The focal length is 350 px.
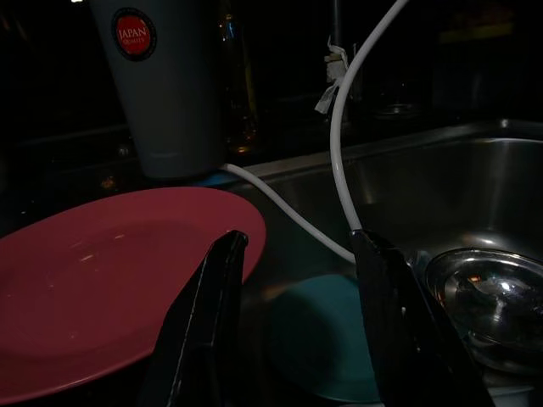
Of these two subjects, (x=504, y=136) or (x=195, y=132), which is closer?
(x=195, y=132)

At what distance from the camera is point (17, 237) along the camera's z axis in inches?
11.02

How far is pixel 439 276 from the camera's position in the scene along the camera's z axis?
0.45 m

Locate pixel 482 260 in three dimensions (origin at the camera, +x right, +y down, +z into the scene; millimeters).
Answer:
(273, 77, 462)

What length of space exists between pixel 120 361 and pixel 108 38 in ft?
1.13

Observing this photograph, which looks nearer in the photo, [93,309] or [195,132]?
[93,309]

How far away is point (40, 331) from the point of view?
0.669 feet

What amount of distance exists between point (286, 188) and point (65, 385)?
1.245ft

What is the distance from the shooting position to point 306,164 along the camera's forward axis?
0.49 metres

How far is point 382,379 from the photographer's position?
0.08 m

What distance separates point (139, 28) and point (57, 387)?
1.094ft

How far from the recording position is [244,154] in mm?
480

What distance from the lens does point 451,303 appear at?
0.42m

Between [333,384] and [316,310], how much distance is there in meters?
0.12

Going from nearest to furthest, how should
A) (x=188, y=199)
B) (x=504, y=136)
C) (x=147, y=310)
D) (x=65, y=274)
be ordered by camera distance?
(x=147, y=310)
(x=65, y=274)
(x=188, y=199)
(x=504, y=136)

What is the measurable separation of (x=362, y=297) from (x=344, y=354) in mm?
363

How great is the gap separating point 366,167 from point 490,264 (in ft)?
0.68

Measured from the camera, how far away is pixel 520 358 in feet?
1.17

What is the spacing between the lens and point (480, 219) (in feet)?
1.81

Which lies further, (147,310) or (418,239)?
(418,239)

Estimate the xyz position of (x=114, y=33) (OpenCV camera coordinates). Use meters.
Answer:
(-0.163, -0.171, 0.352)

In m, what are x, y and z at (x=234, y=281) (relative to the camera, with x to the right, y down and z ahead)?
(-0.010, 0.019, 0.086)

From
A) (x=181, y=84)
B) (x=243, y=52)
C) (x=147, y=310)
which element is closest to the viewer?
(x=147, y=310)
